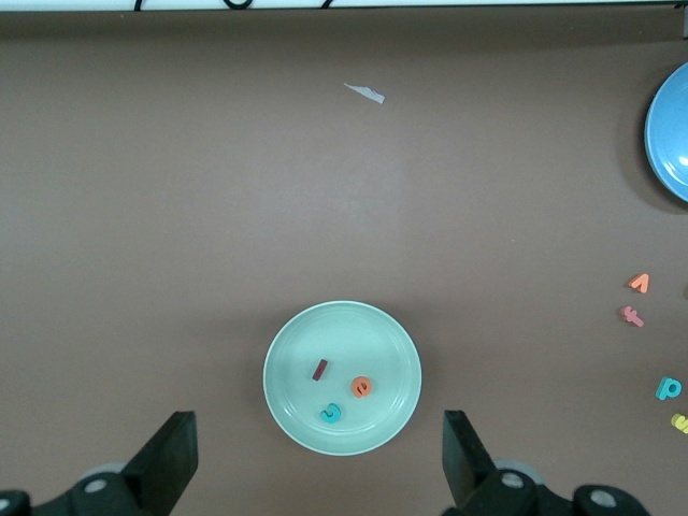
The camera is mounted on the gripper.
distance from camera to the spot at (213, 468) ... 54.2 centimeters.
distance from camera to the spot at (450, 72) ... 52.9 centimeters.
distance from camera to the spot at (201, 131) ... 52.2 centimeters.
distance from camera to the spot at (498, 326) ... 54.7 centimeters.
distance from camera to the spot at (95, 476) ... 10.5 centimeters.
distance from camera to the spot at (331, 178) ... 53.0 centimeters.
